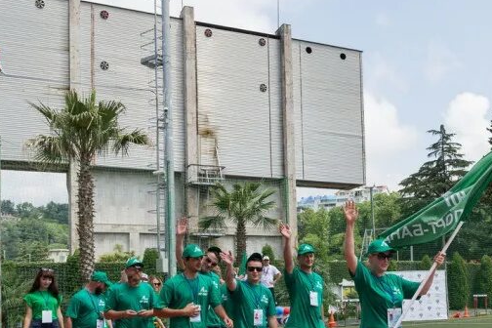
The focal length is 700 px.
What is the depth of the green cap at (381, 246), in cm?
632.4
